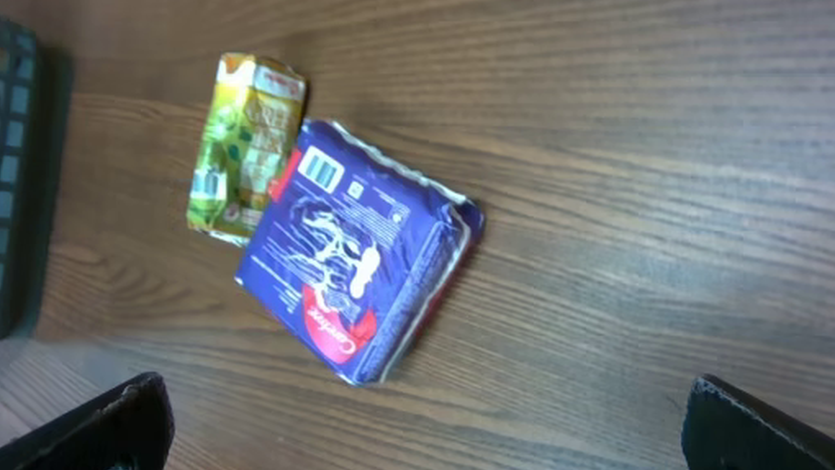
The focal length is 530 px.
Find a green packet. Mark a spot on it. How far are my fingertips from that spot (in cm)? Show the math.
Where the fingertips would meet: pixel (423, 403), depth: about 9.5 cm
Green packet: pixel (252, 126), depth: about 38.9 cm
Ahead = object depth - fingertip depth = 38.9 - 9.5 = 29.4 cm
Right of the fingertips: about -12.5 cm
Down from the fingertips: about -9.5 cm
Straight-line distance = sqrt(ahead^2 + right^2 + down^2) = sqrt(29.4^2 + (-12.5)^2 + (-9.5)^2) = 33.3 cm
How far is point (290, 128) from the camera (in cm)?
41.0
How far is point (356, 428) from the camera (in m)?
0.369
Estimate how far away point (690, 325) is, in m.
0.279
